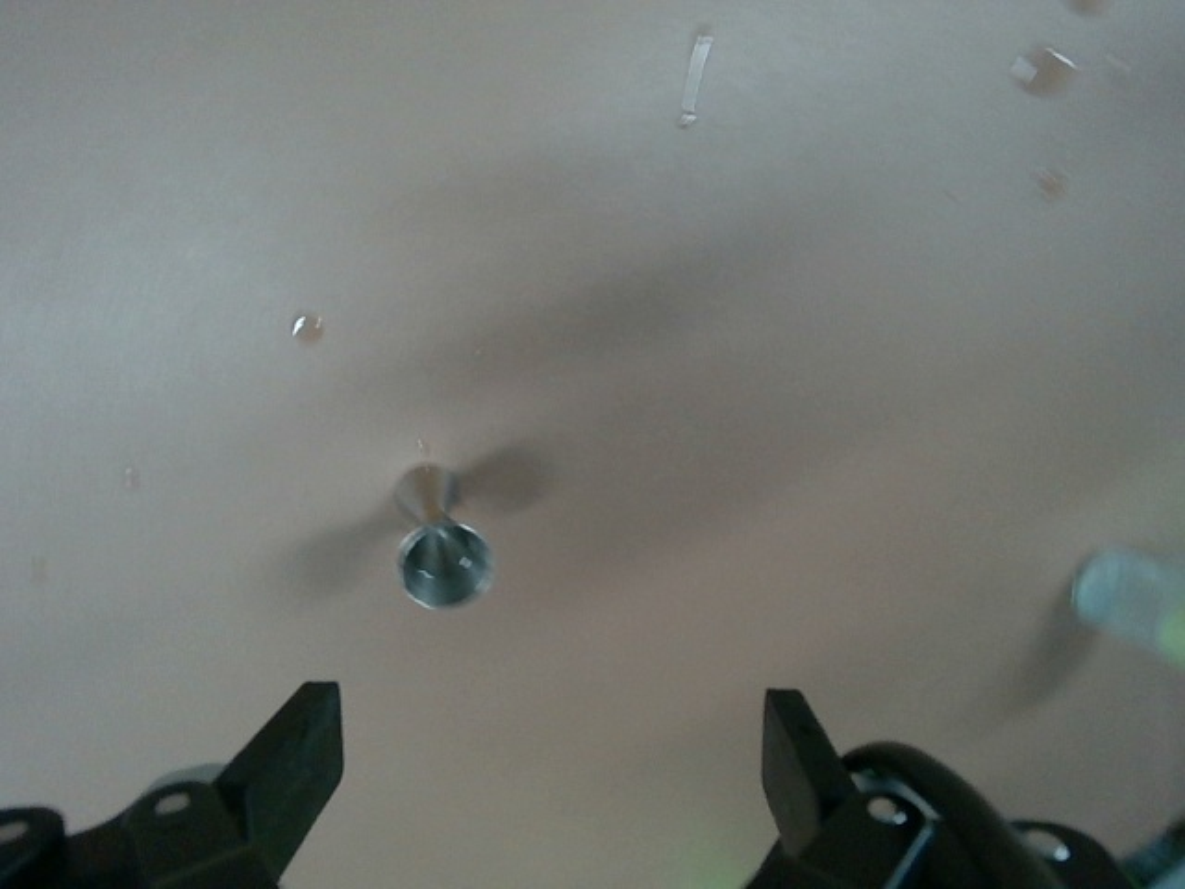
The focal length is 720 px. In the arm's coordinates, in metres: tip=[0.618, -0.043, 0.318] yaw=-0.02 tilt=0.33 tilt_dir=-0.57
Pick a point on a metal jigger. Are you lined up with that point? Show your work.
Metal jigger: at (447, 563)
Going straight down, the gripper lands at: (442, 428)
Offset right in the image ≈ -0.009 m
Offset up in the image ≈ -0.047 m
Image right, in the arm's axes = (cos(yaw), sin(yaw)) = (cos(-0.02), sin(-0.02)) = (1.000, -0.020)
Image up, in the arm's axes = (-sin(yaw), cos(yaw)) = (0.020, 1.000)
Move = offset right × image right + offset up × image up = -0.009 × (1.000, -0.020) + (-0.047) × (0.020, 1.000) = (-0.010, -0.047) m
Goal = tip + move = (0.618, -0.043) + (-0.010, -0.047) = (0.608, -0.090) m
Length of the move = √((-0.010)² + (-0.047)²) = 0.048 m
Lined up (within 0.02 m)? 0.048 ≥ 0.02, so no
